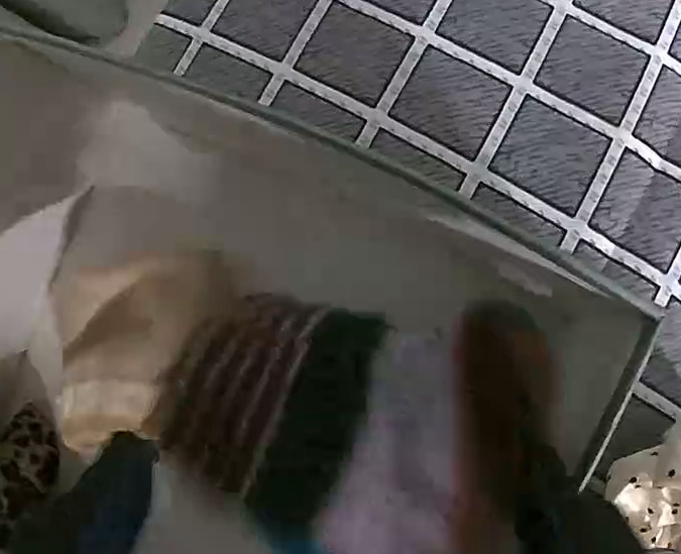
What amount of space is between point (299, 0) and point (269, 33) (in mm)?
18

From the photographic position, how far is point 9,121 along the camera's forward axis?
0.600 ft

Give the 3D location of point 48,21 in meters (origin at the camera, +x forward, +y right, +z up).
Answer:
(0.737, -0.400, 0.353)

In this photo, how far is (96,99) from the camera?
222 millimetres

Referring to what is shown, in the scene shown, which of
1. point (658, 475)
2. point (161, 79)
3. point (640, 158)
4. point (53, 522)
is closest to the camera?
point (53, 522)

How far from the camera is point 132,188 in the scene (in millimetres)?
242

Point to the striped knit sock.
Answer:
(321, 426)

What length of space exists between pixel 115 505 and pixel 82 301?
0.137 metres

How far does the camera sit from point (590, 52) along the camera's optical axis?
0.699ft

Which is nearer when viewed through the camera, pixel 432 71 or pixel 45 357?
pixel 432 71

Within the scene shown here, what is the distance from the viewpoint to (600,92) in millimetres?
212

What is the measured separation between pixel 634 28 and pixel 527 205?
3.36 inches

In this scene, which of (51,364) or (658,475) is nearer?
(658,475)

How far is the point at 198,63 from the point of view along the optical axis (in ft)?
0.794

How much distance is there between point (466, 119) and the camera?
222 mm

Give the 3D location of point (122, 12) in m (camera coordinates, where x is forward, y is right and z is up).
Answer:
(0.843, -0.329, 0.402)

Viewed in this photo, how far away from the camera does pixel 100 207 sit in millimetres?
245

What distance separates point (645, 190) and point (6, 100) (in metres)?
0.225
